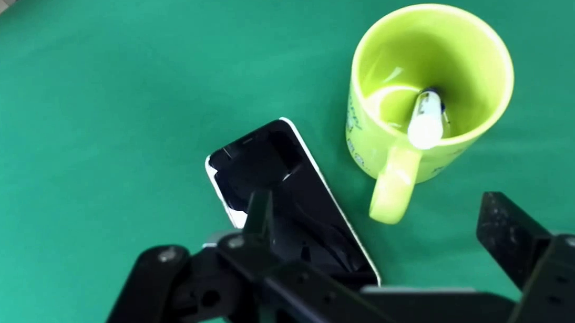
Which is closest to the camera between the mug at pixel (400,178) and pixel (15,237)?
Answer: The mug at pixel (400,178).
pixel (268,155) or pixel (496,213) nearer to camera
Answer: Pixel (496,213).
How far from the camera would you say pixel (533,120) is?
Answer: About 288 mm.
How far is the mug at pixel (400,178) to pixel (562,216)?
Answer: About 151 mm.
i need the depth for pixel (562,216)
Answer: About 267 mm.
